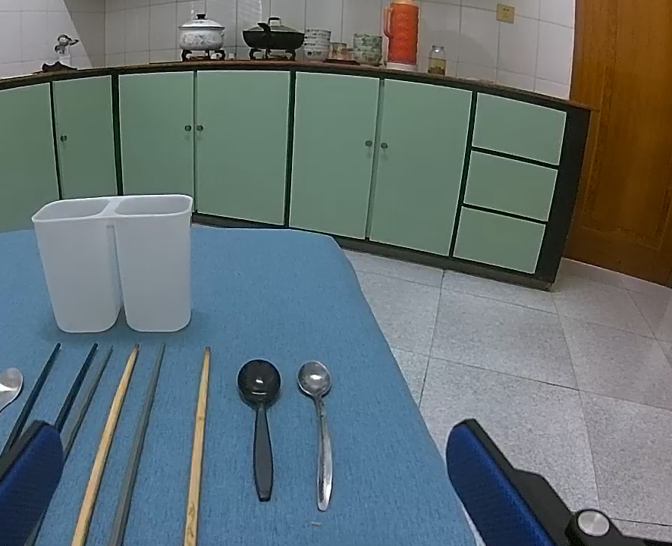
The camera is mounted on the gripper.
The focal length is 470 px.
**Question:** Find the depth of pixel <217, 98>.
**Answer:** Roughly 1.89 m from the viewpoint.

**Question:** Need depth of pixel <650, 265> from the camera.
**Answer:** Maybe 2.18 m.

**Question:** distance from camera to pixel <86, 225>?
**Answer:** About 0.36 m from the camera.

